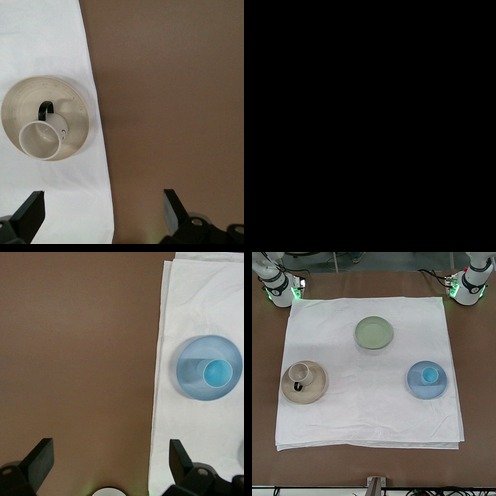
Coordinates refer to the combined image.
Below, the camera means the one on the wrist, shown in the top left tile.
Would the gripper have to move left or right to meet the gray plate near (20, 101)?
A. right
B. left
B. left
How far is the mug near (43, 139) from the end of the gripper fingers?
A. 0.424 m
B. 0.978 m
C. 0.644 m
A. 0.424 m
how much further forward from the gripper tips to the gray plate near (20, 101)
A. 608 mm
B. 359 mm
B. 359 mm
